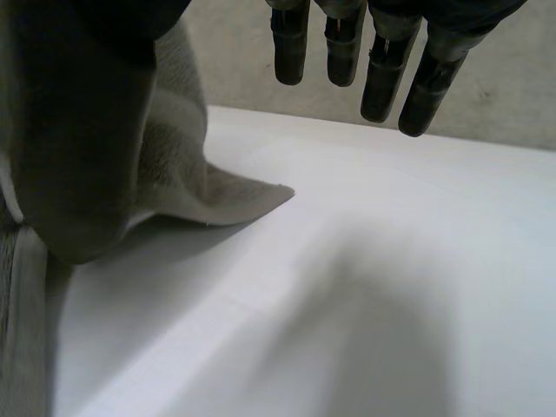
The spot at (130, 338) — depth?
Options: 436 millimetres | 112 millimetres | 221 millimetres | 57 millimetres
221 millimetres

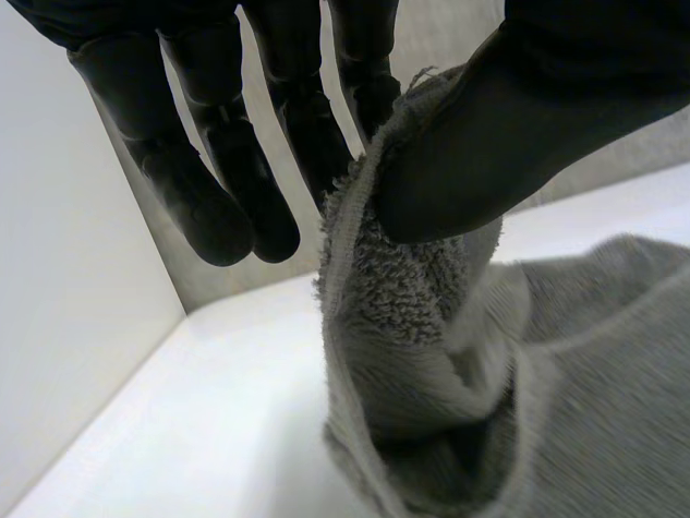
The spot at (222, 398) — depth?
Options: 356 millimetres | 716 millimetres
356 millimetres

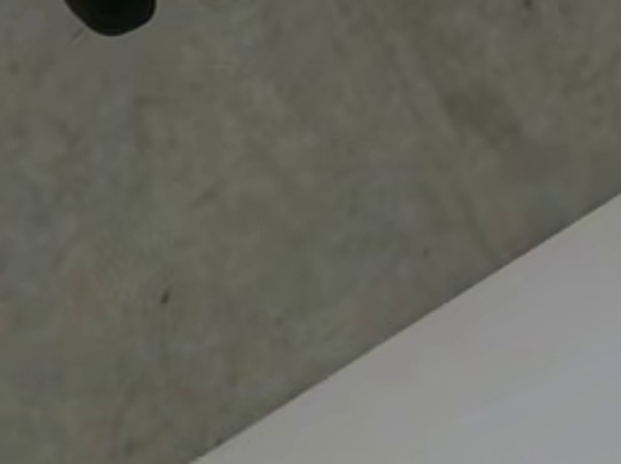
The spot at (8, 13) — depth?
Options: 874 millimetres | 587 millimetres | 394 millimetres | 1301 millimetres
587 millimetres

